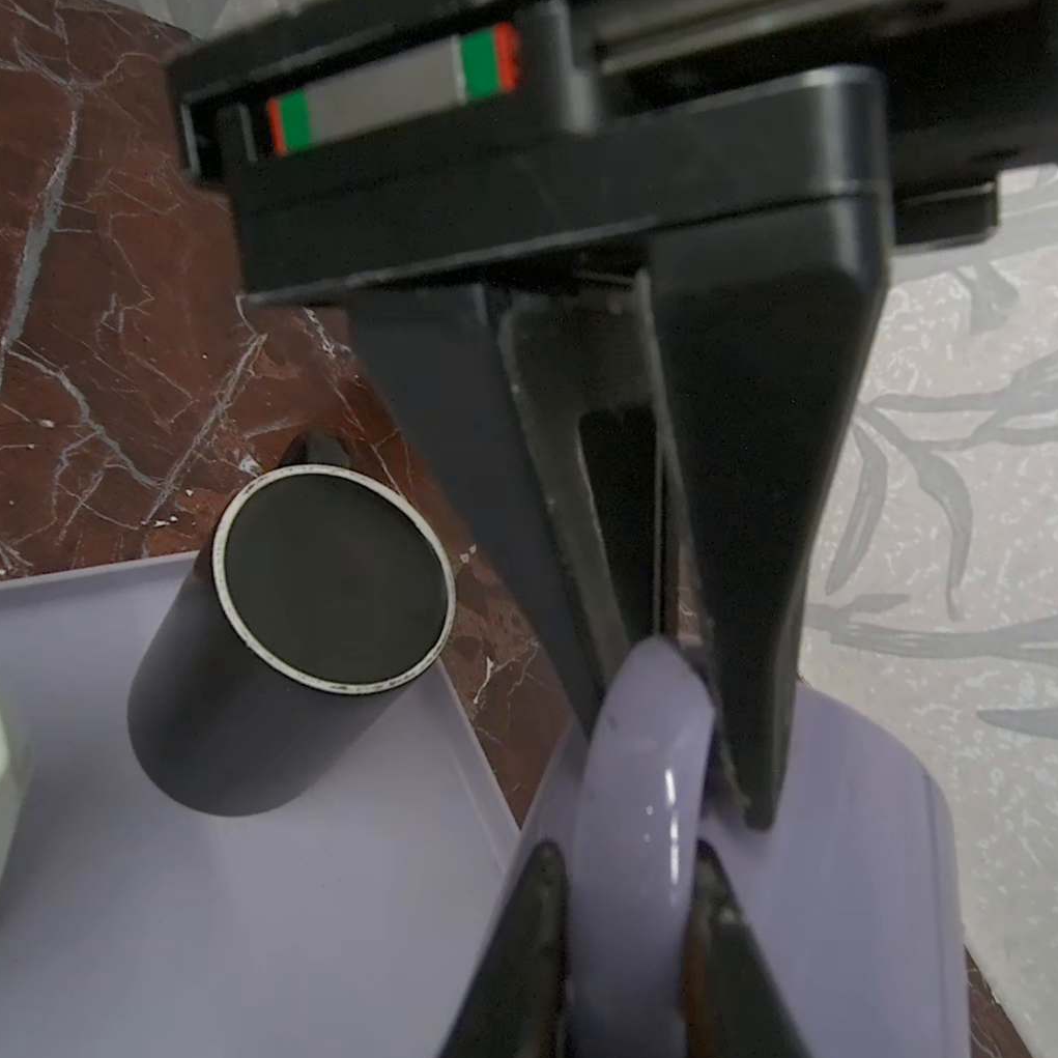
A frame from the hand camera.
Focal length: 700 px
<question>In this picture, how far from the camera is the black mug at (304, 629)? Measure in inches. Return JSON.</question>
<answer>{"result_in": 8.3}</answer>
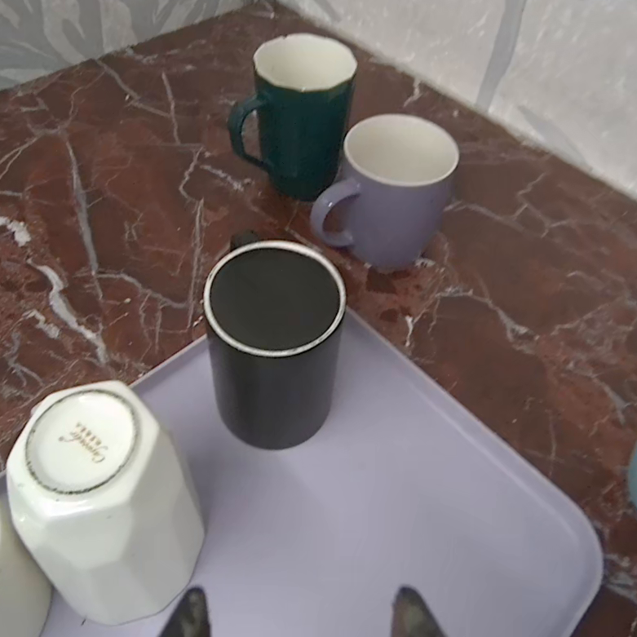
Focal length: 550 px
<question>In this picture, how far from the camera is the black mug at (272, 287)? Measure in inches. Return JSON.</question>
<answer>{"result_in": 12.4}</answer>
